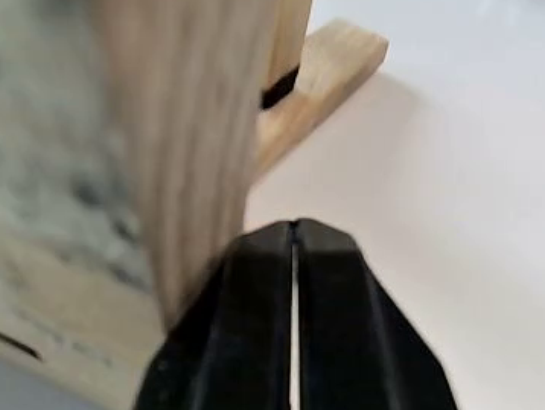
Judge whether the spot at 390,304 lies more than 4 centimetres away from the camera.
yes

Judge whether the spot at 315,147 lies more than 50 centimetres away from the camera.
no

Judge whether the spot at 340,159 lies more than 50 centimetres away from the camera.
no

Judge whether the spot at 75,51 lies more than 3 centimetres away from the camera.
yes

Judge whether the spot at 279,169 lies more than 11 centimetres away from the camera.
yes

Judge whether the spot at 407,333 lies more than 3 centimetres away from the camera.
yes

